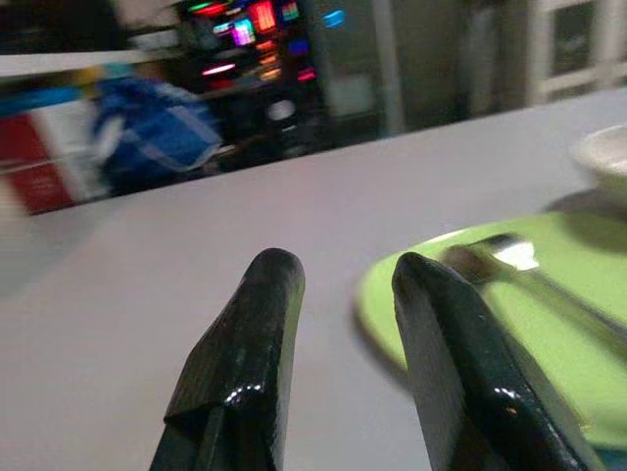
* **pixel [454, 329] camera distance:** 67 millimeters.
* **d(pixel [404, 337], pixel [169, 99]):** 886 millimeters.
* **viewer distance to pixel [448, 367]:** 65 millimeters.
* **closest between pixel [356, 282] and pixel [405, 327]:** Pixel [405, 327].
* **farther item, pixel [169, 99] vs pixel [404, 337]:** Pixel [169, 99].
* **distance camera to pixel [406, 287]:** 91 millimeters.
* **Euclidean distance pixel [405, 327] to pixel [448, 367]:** 30 millimeters.
